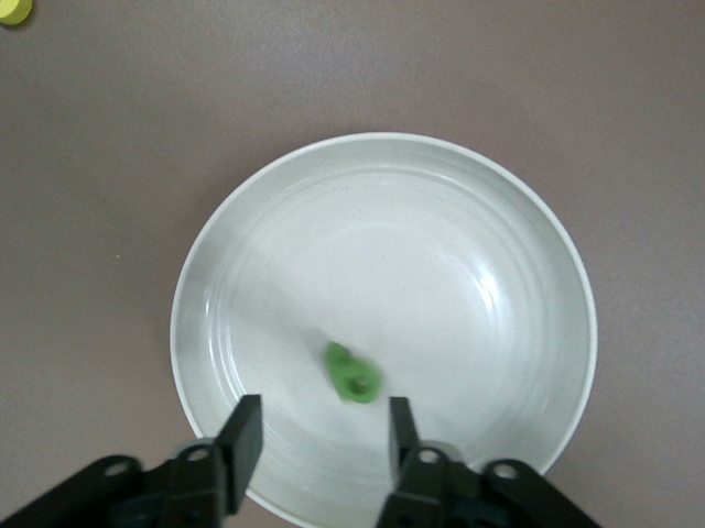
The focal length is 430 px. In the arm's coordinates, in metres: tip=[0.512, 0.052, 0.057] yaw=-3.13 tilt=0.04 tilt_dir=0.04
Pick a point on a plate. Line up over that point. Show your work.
Plate: at (400, 248)
Going straight down, the gripper lands at: (337, 369)
Gap right in the picture ≈ 0.032 m
Gap up in the picture ≈ 0.063 m
Picture right, in the arm's axes = (cos(yaw), sin(yaw)) = (cos(-3.13), sin(-3.13)) = (-1.000, -0.012)
Picture up, in the arm's axes = (-sin(yaw), cos(yaw)) = (0.012, -1.000)
Move = gap right × picture right + gap up × picture up = 0.032 × (-1.000, -0.012) + 0.063 × (0.012, -1.000) = (-0.031, -0.063) m
Target = tip + move = (0.512, 0.052) + (-0.031, -0.063) = (0.481, -0.011) m
Distance to move = √((-0.031)² + (-0.063)²) = 0.070 m
Already lined up (within 0.02 m)? 0.070 ≥ 0.02, so no
